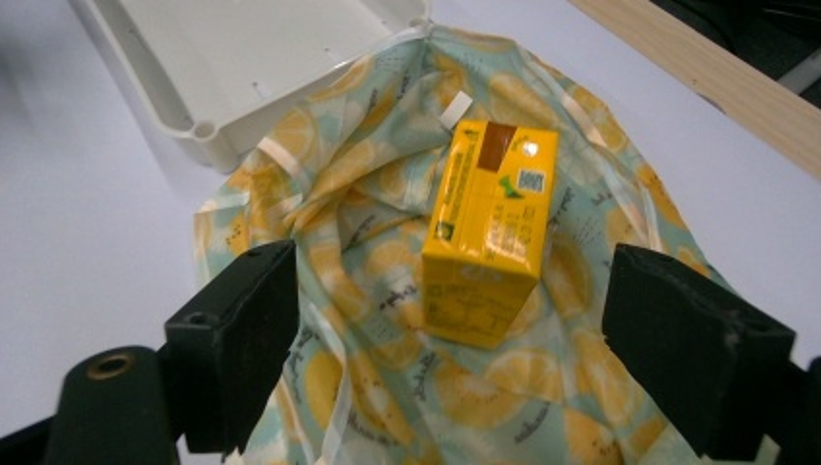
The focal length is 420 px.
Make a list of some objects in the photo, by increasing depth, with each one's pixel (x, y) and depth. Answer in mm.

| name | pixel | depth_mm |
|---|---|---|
| yellow juice box | [483, 247] | 142 |
| lemon print cloth | [349, 175] | 229 |
| white plastic tray | [213, 76] | 327 |

